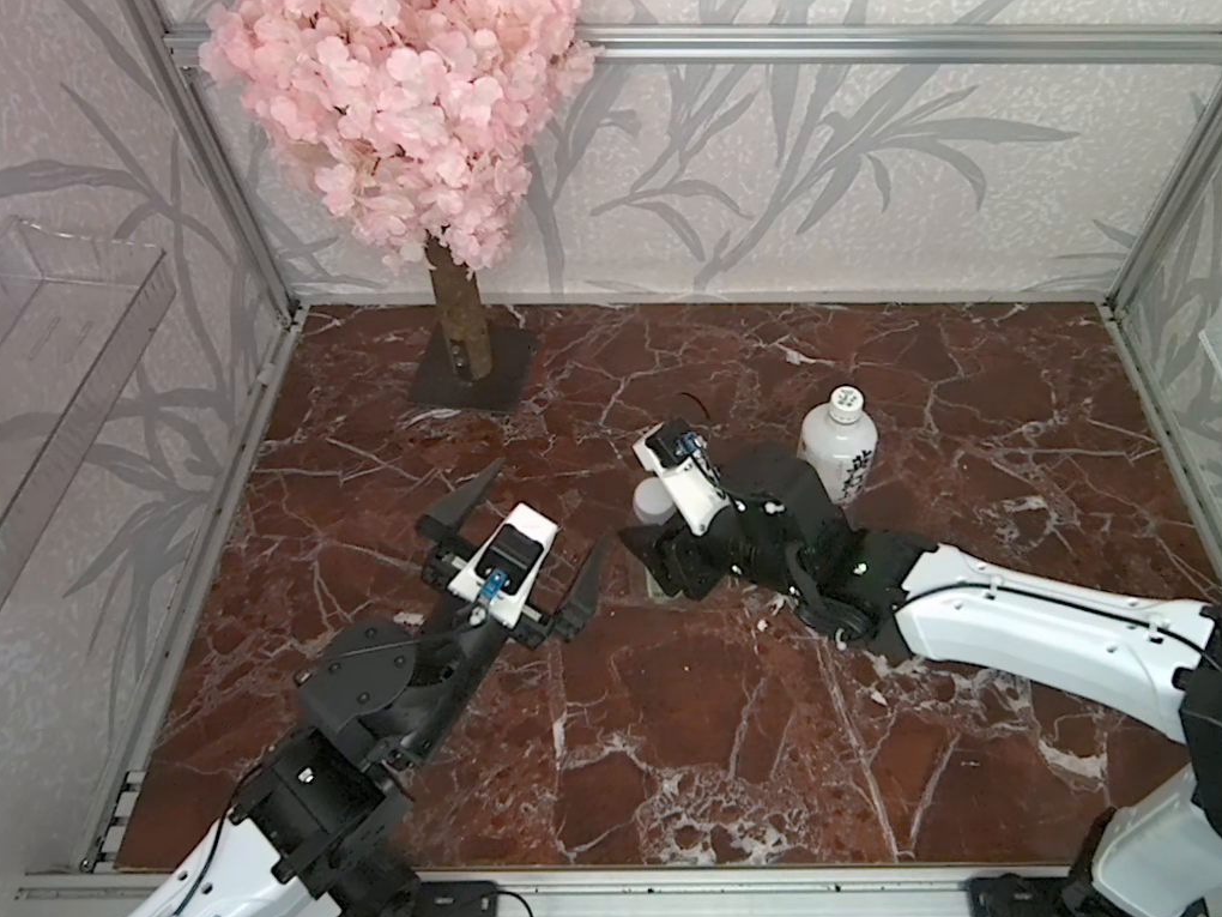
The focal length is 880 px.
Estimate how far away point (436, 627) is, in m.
0.600
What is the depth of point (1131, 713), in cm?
49.3
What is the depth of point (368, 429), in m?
1.097
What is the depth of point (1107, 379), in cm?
114.8
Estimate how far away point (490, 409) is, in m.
1.112
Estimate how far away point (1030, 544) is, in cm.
99.3
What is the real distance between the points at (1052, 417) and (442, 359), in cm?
77.2
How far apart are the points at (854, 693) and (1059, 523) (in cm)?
32.6
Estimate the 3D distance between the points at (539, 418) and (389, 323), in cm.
28.0
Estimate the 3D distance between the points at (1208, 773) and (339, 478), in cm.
89.9
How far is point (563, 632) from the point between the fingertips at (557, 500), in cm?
9.8
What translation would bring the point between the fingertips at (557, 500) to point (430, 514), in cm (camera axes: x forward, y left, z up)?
-6.3, 8.2, -0.1
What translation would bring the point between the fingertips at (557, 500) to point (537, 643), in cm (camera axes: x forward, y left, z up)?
-5.4, 0.8, -9.4
